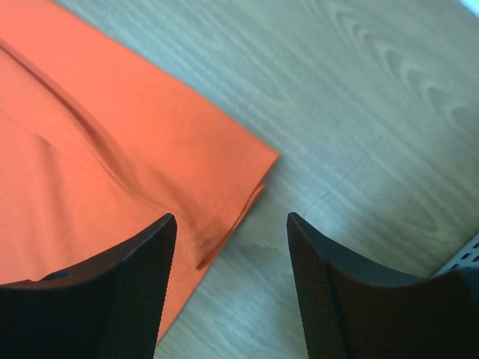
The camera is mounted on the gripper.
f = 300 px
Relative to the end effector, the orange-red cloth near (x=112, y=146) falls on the left.
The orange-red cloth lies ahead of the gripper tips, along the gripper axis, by 9 cm.
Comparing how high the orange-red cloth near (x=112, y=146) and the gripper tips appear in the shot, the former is higher.
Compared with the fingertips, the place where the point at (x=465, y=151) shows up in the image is higher.
